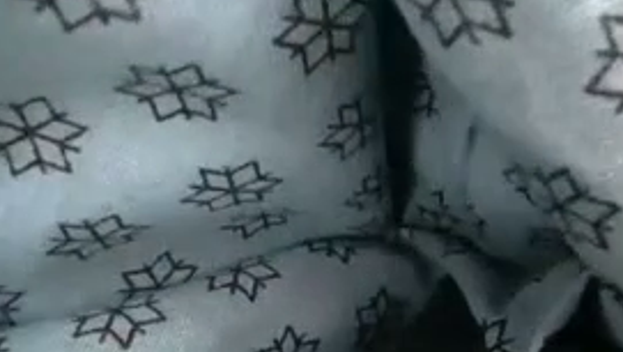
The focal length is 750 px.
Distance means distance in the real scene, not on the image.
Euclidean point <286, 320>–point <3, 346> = 0.038 m
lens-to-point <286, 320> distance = 0.108 m
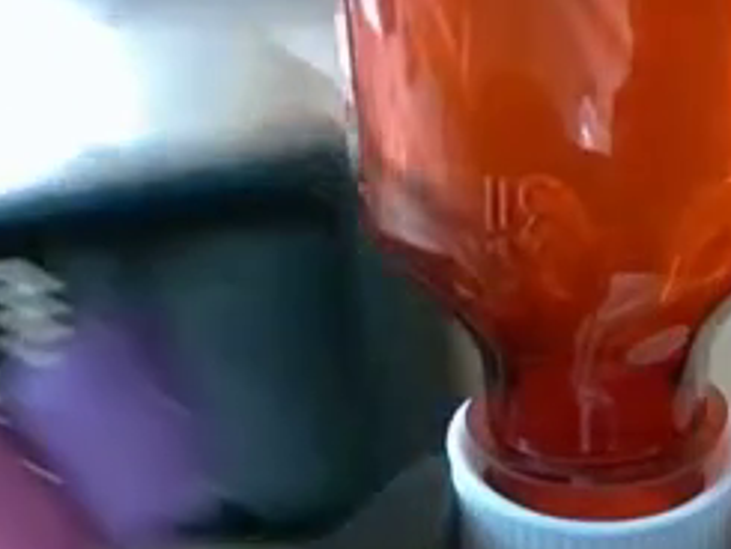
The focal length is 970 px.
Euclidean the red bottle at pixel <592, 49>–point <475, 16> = 0.009 m
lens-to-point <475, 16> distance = 0.074 m
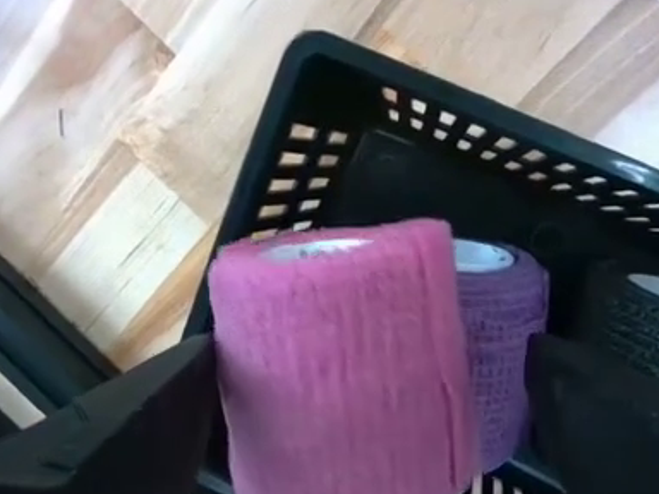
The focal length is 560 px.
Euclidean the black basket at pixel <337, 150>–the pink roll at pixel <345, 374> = 0.083 m
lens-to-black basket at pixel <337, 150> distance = 0.159 m
